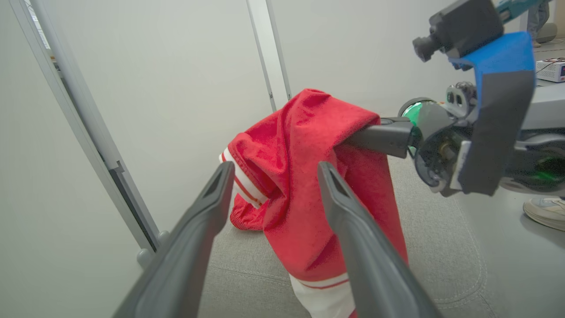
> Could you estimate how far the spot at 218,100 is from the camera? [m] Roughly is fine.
0.97 metres
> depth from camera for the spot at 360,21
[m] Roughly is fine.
1.00 metres
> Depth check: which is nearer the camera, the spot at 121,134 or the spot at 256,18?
the spot at 121,134
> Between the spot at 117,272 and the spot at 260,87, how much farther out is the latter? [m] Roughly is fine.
0.78 metres
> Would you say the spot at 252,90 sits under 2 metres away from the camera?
yes
